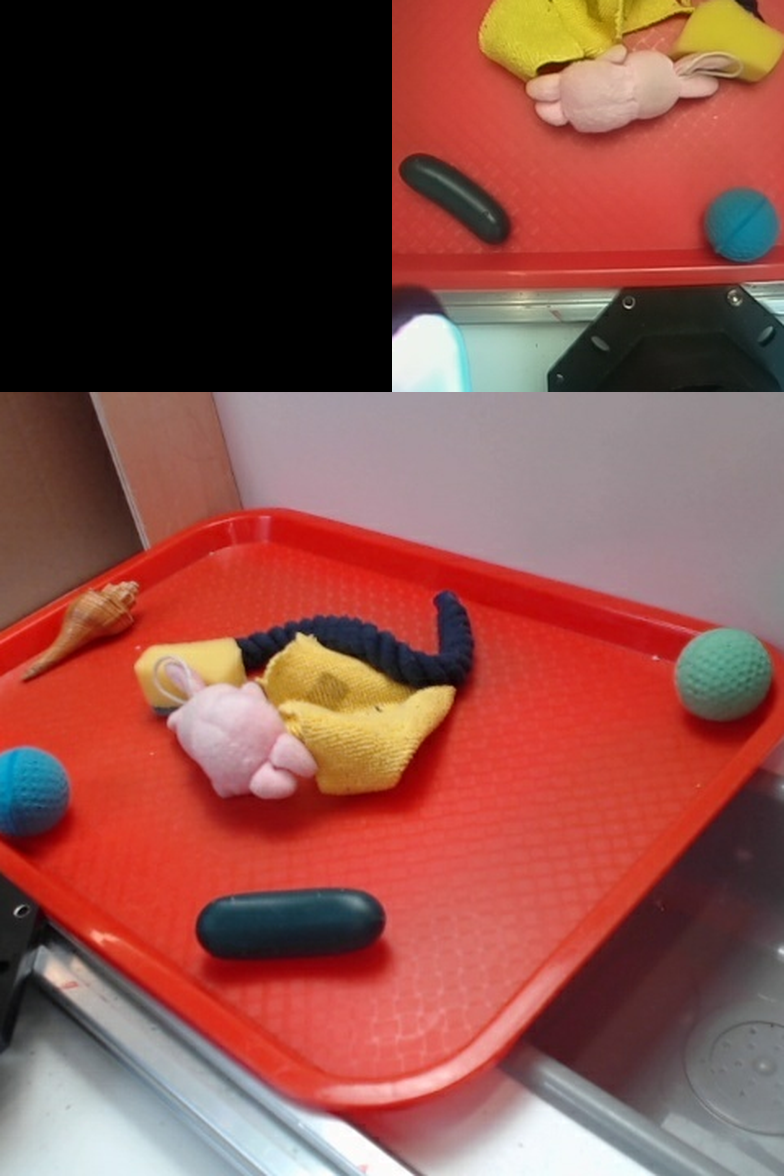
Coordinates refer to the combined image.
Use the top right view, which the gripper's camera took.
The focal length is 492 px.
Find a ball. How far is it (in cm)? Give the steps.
Position in the image: (741, 225)
Edge pixels: (715, 199), (767, 251)
Apparent span = √((767 - 715)² + (251 - 199)²) = 74 px
Real span ≈ 4.0 cm
Distance from the camera = focal length × real span / apparent span = 492 × 4.0 / 74 = 26.6 cm
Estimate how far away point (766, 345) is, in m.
0.260
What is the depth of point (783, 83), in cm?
30.2
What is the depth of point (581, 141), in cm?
29.7
